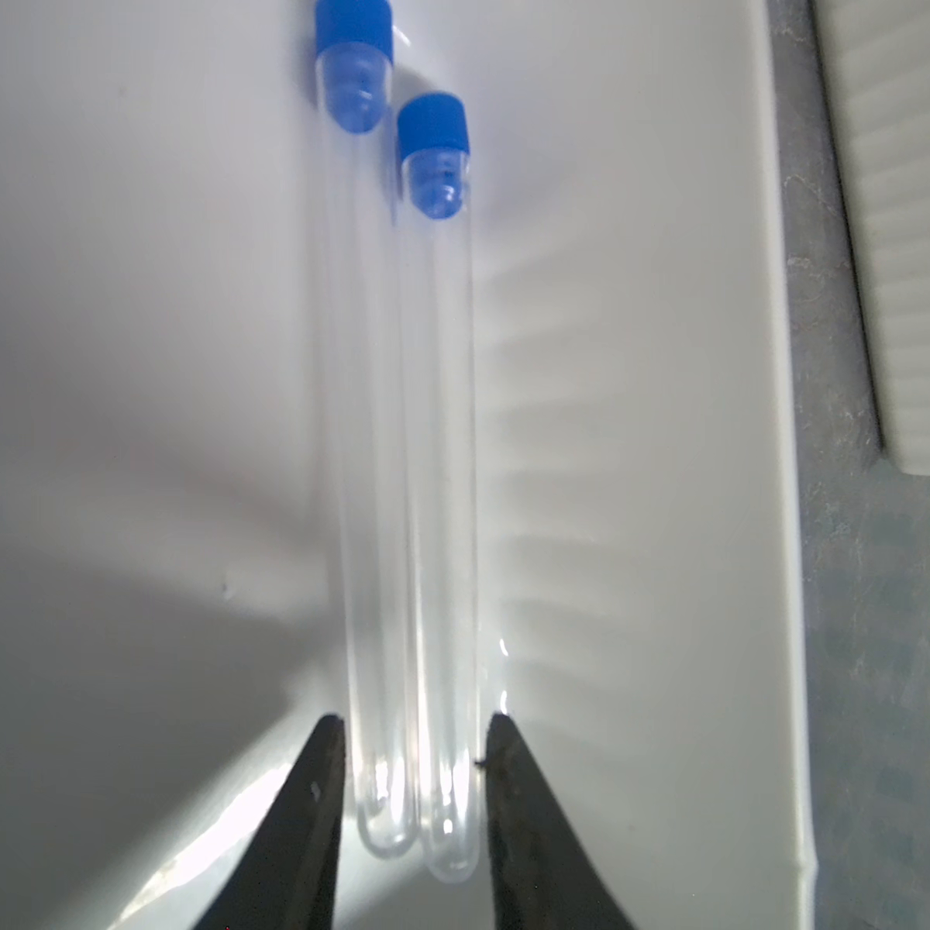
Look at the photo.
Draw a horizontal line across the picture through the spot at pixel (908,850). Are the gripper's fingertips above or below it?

above

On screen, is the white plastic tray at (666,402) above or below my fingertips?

above

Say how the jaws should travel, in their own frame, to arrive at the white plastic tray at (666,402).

right by 51 millimetres, then up by 50 millimetres, then forward by 34 millimetres

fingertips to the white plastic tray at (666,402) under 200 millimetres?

yes

